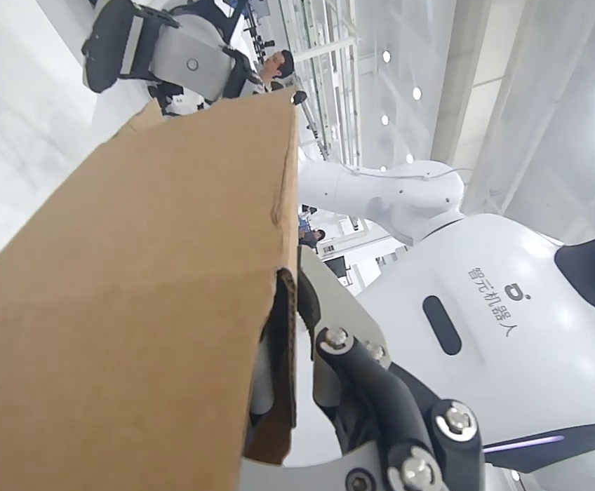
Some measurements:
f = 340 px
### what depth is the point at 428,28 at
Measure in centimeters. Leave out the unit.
506.1

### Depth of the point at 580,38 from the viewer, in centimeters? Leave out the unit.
354.9

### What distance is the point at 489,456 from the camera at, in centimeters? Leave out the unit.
33.6

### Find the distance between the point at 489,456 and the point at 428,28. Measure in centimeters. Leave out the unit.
616.8

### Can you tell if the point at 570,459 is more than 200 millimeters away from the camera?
yes

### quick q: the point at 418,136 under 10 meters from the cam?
yes

